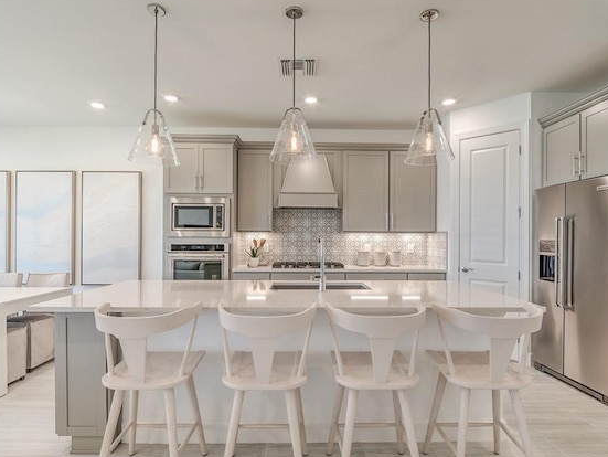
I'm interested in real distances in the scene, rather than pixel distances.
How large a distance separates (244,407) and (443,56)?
112 inches

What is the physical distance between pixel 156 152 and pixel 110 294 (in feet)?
2.93

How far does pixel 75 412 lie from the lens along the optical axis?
2.07 meters

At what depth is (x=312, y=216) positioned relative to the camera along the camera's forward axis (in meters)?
4.79

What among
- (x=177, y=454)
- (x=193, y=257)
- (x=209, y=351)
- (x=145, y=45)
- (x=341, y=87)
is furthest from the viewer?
(x=193, y=257)

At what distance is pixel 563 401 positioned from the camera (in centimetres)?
283

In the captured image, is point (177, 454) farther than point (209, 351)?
No

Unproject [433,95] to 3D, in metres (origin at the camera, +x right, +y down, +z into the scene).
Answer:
(1.24, -1.27, 3.66)

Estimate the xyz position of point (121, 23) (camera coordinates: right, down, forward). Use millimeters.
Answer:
(-1180, -1325, 2494)

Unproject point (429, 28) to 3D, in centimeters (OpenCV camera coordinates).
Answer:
(83, -131, 252)

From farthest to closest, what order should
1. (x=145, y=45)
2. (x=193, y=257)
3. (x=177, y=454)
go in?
1. (x=193, y=257)
2. (x=145, y=45)
3. (x=177, y=454)

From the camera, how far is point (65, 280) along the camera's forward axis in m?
3.94

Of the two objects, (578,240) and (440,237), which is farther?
(440,237)

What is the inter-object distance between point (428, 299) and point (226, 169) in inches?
114

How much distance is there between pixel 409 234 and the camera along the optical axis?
4763mm

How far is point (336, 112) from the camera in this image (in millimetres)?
4129

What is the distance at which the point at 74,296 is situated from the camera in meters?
2.17

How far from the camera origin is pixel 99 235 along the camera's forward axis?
4.61 metres

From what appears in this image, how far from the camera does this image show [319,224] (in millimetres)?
4784

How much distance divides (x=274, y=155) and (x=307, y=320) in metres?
1.12

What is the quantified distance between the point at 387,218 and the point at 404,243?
47 cm

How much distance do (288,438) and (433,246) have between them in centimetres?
311

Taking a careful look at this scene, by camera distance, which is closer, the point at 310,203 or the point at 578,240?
the point at 578,240
